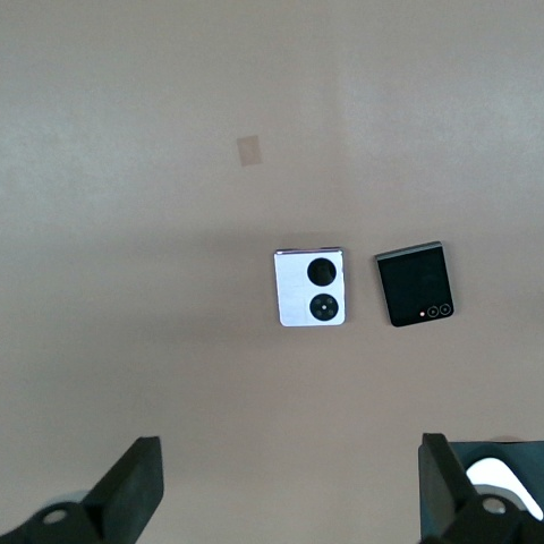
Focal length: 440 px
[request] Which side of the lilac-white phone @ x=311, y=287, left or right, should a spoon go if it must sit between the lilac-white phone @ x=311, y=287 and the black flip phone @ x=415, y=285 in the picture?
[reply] right
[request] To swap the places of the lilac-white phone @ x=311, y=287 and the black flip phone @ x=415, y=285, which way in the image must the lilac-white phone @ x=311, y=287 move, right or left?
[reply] right
